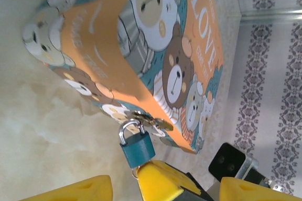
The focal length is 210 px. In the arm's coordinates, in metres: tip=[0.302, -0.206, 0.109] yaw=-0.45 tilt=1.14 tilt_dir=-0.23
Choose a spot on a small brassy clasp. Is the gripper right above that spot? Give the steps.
Small brassy clasp: at (151, 121)
Going straight down, the gripper lands at: (34, 148)
Error right in the image ≈ 0.056 m
Error up in the image ≈ 0.010 m
Image right, in the arm's axes = (cos(yaw), sin(yaw)) = (cos(-0.45), sin(-0.45)) = (0.900, -0.435)
Image up, in the arm's axes = (-sin(yaw), cos(yaw)) = (0.435, 0.900)
Move = error right × image right + error up × image up = 0.056 × (0.900, -0.435) + 0.010 × (0.435, 0.900) = (0.055, -0.015) m
New position = tip + move = (0.302, -0.206) + (0.055, -0.015) = (0.357, -0.221) m
Distance to move = √(0.055² + (-0.015)²) = 0.057 m
Lined up (within 0.02 m)? 0.057 ≥ 0.02, so no
